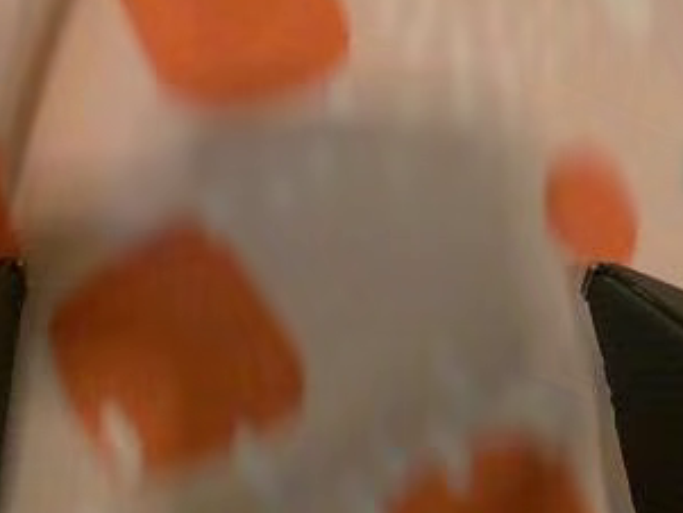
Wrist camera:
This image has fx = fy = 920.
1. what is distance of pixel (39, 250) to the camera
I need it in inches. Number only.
4.0
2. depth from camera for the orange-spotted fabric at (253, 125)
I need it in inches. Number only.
4.6
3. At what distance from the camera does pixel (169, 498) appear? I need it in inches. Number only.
4.0
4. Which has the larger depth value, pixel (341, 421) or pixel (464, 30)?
pixel (464, 30)
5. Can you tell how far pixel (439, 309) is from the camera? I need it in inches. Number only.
4.8
